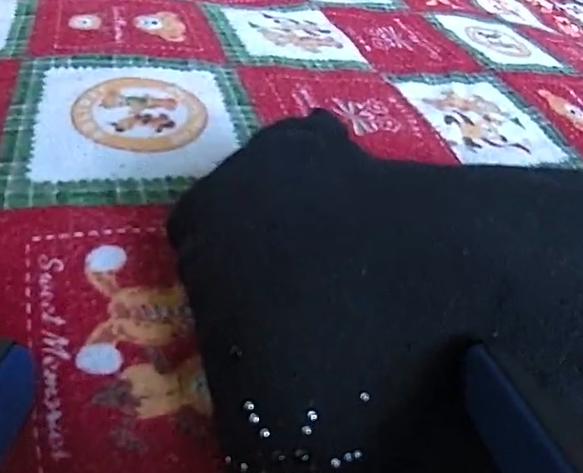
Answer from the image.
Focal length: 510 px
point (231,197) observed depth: 12.6 centimetres.
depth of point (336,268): 11.7 centimetres.
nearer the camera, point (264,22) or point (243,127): Point (243,127).
